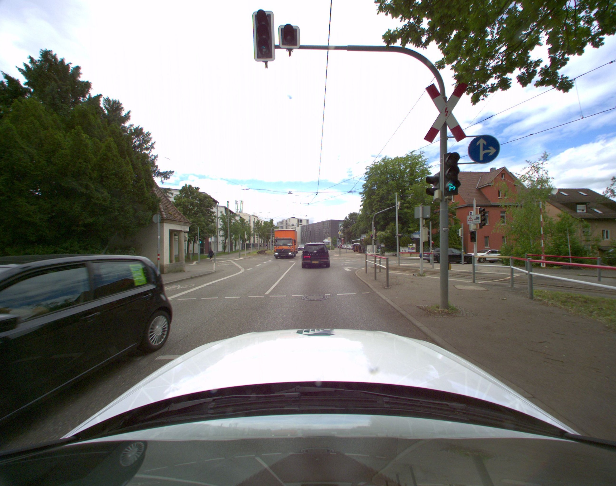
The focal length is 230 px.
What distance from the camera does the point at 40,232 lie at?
8.53 metres

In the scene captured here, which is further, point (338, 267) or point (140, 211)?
point (338, 267)

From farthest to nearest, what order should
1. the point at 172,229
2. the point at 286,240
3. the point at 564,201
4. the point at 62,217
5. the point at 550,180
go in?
the point at 564,201, the point at 286,240, the point at 550,180, the point at 172,229, the point at 62,217

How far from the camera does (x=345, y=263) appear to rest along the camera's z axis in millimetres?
19065

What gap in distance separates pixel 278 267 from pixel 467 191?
97.6ft

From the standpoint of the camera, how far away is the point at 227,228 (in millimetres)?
46895

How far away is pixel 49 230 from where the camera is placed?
8.79 meters

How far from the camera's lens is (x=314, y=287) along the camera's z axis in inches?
312

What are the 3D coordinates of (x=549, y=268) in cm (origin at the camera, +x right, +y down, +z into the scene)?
(1474, 163, 1431)

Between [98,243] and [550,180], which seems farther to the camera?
[550,180]

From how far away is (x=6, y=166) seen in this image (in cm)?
792

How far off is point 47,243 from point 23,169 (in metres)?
3.00

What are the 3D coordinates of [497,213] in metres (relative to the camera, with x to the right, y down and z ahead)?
(24.66, -3.72, 30.77)

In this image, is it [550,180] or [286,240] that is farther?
[286,240]

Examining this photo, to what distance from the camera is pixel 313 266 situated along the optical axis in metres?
16.5

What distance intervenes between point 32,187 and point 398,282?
13.2 m

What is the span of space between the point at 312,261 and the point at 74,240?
11.2m

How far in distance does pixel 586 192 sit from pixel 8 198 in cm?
6206

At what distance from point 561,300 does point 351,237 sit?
72607 millimetres

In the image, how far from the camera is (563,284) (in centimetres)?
817

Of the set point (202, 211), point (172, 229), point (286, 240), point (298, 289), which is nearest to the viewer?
point (298, 289)

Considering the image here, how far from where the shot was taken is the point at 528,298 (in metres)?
5.47

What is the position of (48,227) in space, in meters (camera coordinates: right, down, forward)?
(-10.10, -0.55, 8.82)
